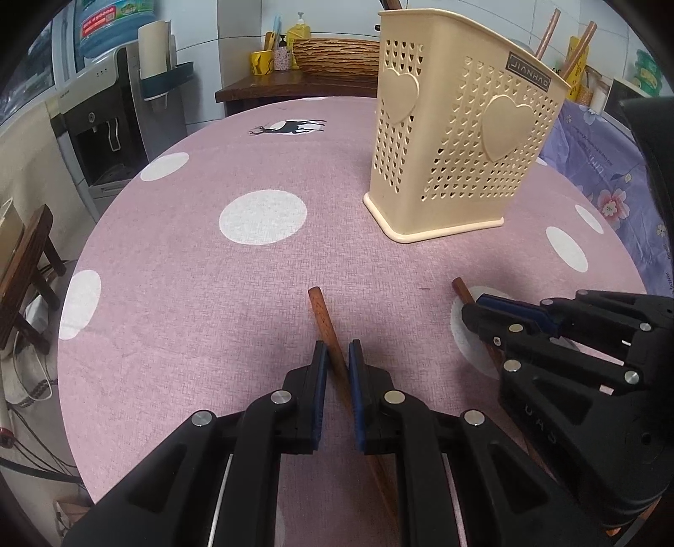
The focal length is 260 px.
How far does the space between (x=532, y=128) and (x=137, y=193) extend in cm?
37.9

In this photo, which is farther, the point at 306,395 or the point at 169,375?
the point at 169,375

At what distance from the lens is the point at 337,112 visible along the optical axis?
368 millimetres

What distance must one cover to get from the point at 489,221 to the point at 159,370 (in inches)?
10.85

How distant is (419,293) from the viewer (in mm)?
158

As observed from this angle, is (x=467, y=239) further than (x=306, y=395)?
Yes

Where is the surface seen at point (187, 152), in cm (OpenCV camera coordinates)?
(-20.0, -17.3, 27.0)

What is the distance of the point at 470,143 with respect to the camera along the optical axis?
0.124 metres

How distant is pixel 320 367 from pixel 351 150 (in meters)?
0.256

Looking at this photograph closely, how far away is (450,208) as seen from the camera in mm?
171

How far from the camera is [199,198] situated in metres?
0.206

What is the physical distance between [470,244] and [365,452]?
0.178 metres

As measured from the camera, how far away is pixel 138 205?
0.202 meters

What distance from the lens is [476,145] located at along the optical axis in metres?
0.127

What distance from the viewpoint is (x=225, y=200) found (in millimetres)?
204

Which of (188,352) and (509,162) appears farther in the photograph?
(509,162)

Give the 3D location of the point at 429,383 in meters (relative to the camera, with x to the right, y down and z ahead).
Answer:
(0.048, 0.053, 0.123)

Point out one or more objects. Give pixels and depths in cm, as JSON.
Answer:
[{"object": "chopstick", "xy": [322, 314], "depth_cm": 13.9}, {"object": "pink dotted tabletop", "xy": [177, 269], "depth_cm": 15.7}, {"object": "holder", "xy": [457, 147], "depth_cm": 12.5}]
